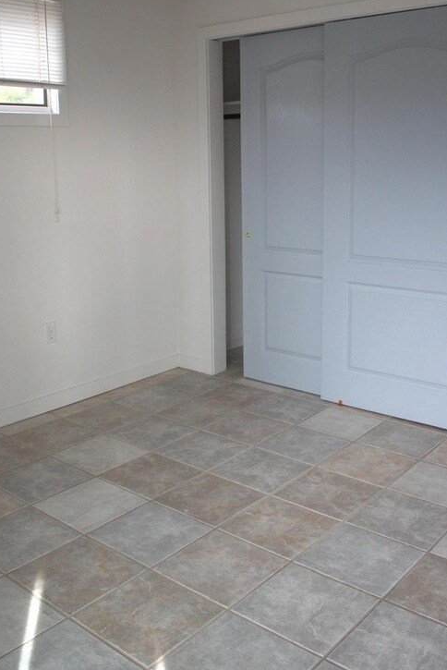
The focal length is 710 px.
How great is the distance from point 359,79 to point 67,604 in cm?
282

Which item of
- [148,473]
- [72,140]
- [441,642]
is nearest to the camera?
[441,642]

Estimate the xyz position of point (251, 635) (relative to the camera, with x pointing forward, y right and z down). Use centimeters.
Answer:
(224, 9, 92)

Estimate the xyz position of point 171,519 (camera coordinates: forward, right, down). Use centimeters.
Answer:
(291, -21, 74)

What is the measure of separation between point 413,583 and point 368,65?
2.49 m

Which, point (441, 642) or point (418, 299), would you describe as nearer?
point (441, 642)

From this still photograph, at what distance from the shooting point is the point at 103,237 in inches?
166

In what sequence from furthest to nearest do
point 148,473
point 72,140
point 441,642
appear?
1. point 72,140
2. point 148,473
3. point 441,642

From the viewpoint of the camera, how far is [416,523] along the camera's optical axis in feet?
9.42

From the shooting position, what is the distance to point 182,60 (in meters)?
4.42

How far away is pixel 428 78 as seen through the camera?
3431 mm

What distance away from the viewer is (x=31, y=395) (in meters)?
4.01

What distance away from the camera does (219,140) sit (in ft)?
14.6

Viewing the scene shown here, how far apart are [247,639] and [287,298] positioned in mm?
2416

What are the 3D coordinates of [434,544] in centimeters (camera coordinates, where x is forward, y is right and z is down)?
(272, 79, 78)

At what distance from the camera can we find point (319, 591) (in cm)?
245

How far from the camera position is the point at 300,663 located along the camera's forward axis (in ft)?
6.96

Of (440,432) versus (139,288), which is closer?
(440,432)

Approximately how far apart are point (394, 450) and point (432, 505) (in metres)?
0.55

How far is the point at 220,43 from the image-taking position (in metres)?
4.35

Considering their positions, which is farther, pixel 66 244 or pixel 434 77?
pixel 66 244

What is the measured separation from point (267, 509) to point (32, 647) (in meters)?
1.12

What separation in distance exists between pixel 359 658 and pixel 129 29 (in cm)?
354
